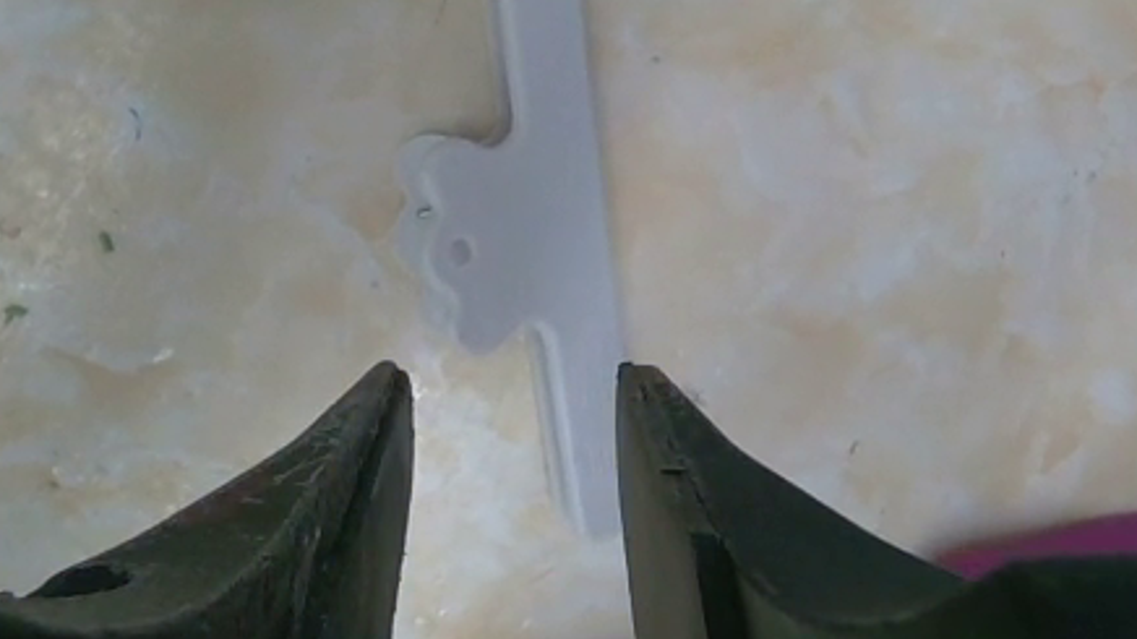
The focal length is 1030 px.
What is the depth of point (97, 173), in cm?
21.3
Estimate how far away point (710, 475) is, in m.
0.099
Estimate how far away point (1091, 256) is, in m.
0.258
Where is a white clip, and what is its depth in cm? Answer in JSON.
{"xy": [533, 212], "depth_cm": 22.2}
